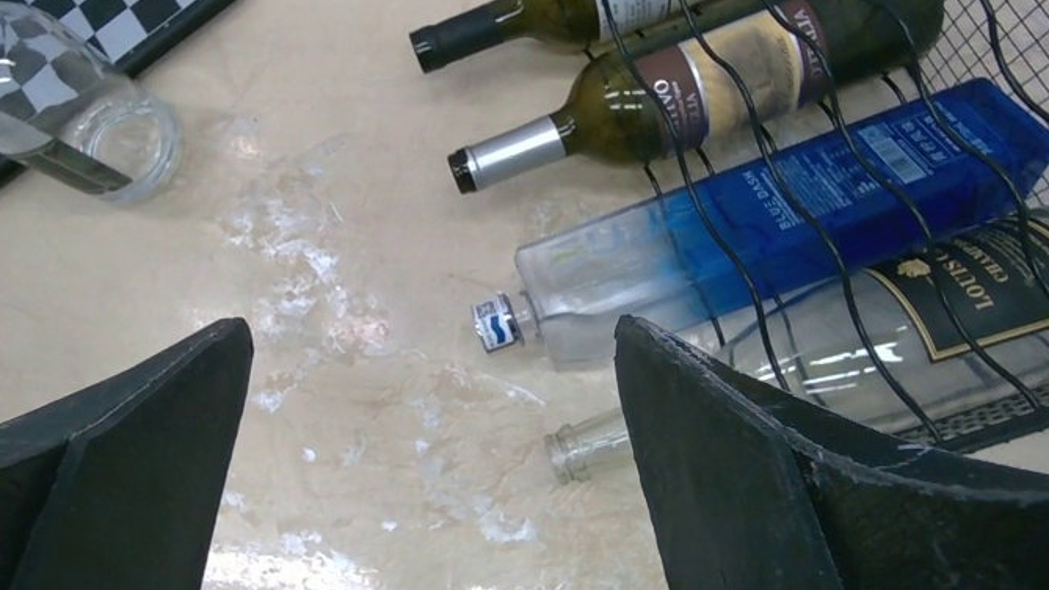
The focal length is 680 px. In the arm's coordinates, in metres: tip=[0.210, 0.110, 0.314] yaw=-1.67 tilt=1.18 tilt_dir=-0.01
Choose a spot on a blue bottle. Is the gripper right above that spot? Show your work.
Blue bottle: at (635, 264)
Spot straight below the gripper: (536, 455)
Offset right in the image ≈ 0.065 m
Offset up in the image ≈ 0.094 m
Image right, in the arm's axes = (cos(yaw), sin(yaw)) = (cos(-1.67), sin(-1.67)) = (-0.099, -0.995)
Image up, in the arm's axes = (-sin(yaw), cos(yaw)) = (0.995, -0.099)
Move = offset right * image right + offset up * image up = 0.065 * (-0.099, -0.995) + 0.094 * (0.995, -0.099) = (0.087, -0.074) m
Goal = tip + move = (0.210, 0.110) + (0.087, -0.074) = (0.297, 0.036) m
Distance to move = sqrt(0.087^2 + (-0.074)^2) = 0.114 m
Lined up (within 0.02 m)? 0.114 >= 0.02, so no
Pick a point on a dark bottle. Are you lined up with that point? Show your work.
Dark bottle: at (548, 11)
Spot straight below the gripper: (536, 455)
Offset right in the image ≈ 0.028 m
Offset up in the image ≈ 0.265 m
Image right, in the arm's axes = (cos(yaw), sin(yaw)) = (cos(-1.67), sin(-1.67)) = (-0.099, -0.995)
Image up, in the arm's axes = (-sin(yaw), cos(yaw)) = (0.995, -0.099)
Move = offset right * image right + offset up * image up = 0.028 * (-0.099, -0.995) + 0.265 * (0.995, -0.099) = (0.261, -0.054) m
Goal = tip + move = (0.210, 0.110) + (0.261, -0.054) = (0.471, 0.056) m
Distance to move = sqrt(0.261^2 + (-0.054)^2) = 0.267 m
Lined up (within 0.02 m)? 0.267 >= 0.02, so no
